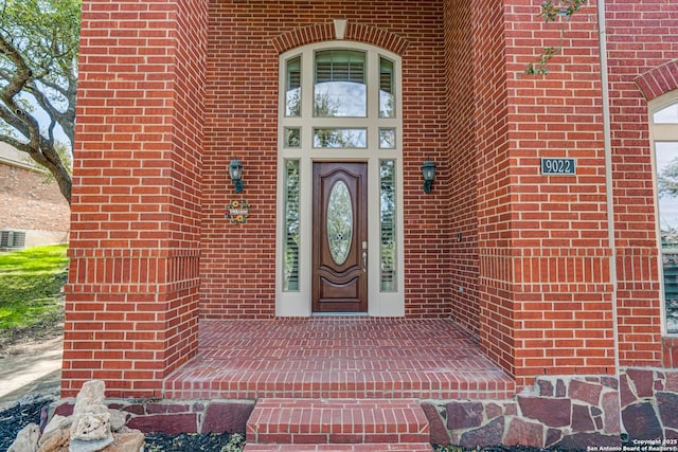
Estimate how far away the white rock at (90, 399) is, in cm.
231.6
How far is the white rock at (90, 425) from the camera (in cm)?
201.8
